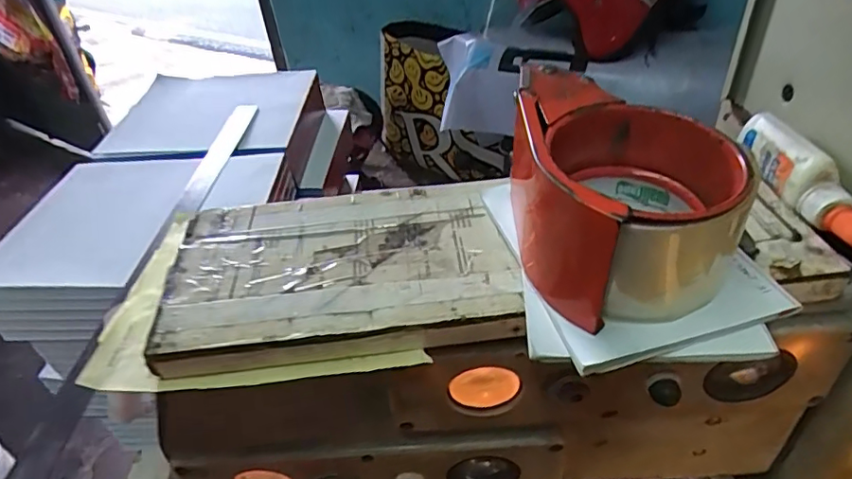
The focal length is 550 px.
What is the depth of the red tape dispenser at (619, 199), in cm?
25.1
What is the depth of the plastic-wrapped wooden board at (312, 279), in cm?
28.1
